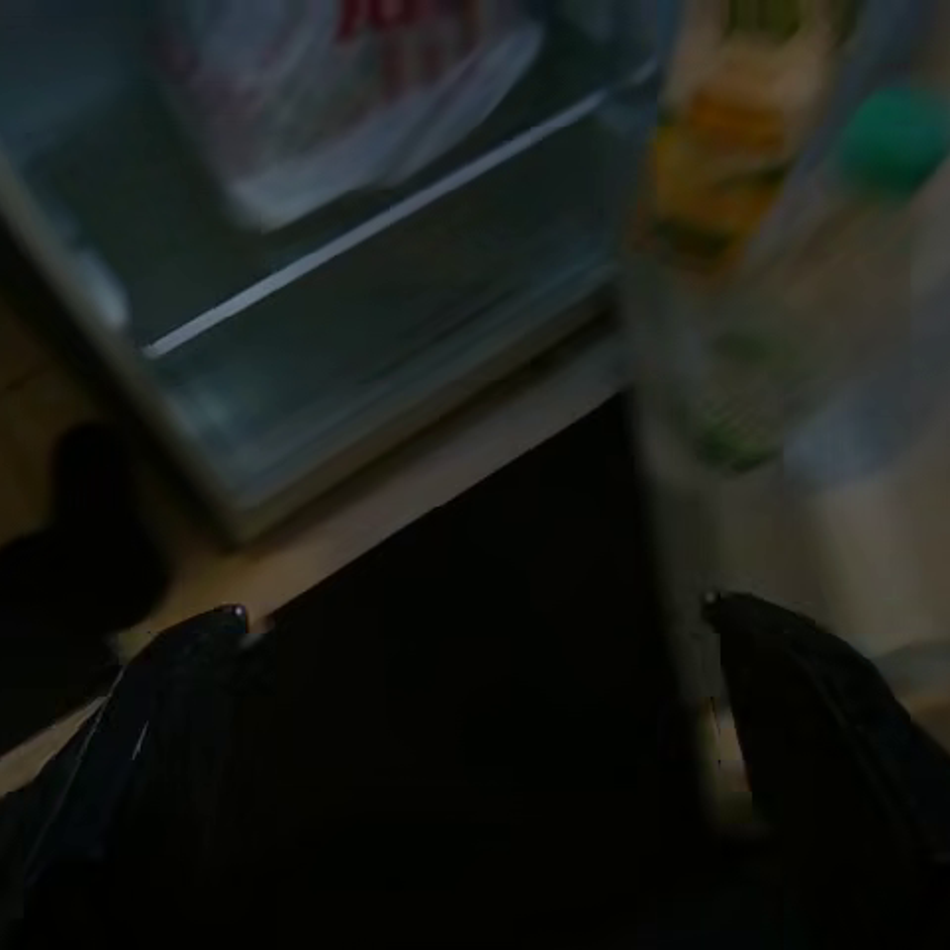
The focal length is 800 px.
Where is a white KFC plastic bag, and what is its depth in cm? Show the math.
Position in the image: (313, 99)
Endpoints: (185, 114), (485, 114)
Apparent span = 485 - 185 = 300 px
Real span: about 19.3 cm
Depth = focal length * real span / apparent span = 800 * 19.3 / 300 = 51.5 cm
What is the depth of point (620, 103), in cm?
55.6
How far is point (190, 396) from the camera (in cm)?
52.1
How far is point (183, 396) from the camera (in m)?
0.504
